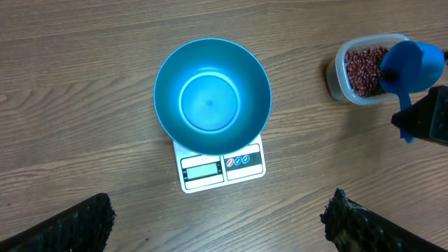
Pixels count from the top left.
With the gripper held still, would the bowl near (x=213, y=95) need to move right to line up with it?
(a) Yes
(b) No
a

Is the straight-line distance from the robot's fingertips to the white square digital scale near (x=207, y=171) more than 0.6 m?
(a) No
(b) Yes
a

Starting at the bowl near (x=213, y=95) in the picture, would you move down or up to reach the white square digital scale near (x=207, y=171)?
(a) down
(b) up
a

